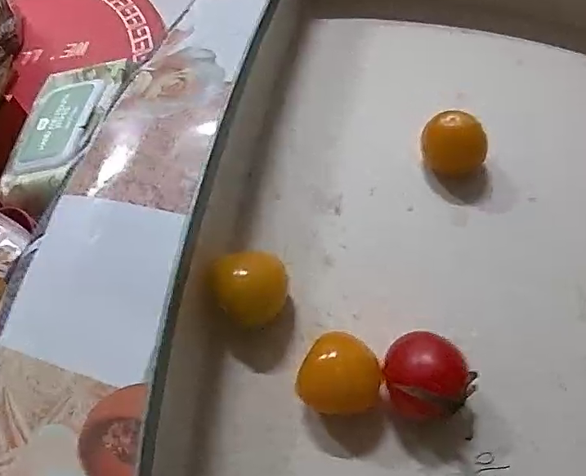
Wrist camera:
[request] dist the spot at 118,24 to the spot at 230,420?
[a] 120.8 centimeters
[b] 56.8 centimeters
[c] 26.7 centimeters
[d] 12.5 centimeters
[reply] [b]
[request] what is distance of the spot at 290,26 to the camera
[a] 20.4 centimeters
[b] 42.2 centimeters
[reply] [a]
[request] How far away does the spot at 524,55 sit from the point where this was shot?
[a] 35.3 centimeters
[b] 19.7 centimeters
[c] 63.4 centimeters
[reply] [b]
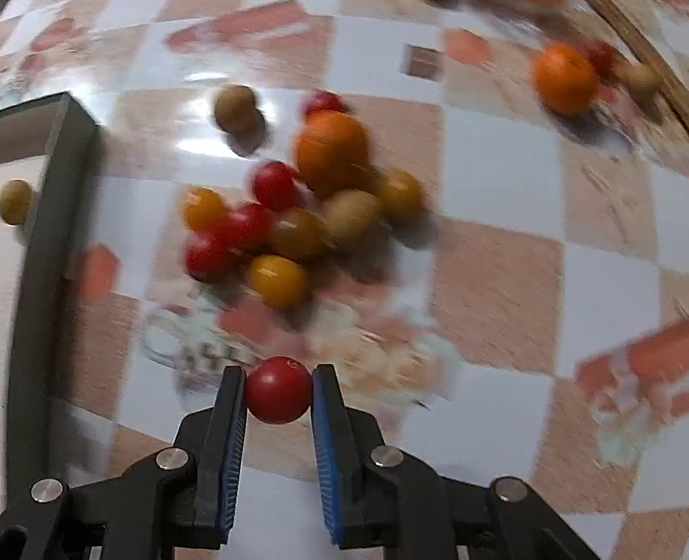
[request] dist the spot at 431,42 to the spot at 235,268?
[a] 17.3 centimeters
[b] 30.3 centimeters
[reply] [a]
[request] what is distance of the spot at 431,42 to the camera
[a] 14.1 centimeters
[b] 21.3 centimeters
[reply] [b]
[request] How far away does the spot at 37,5 sit from the point where this was shot?
[a] 39.4 centimeters
[b] 26.1 centimeters
[reply] [b]
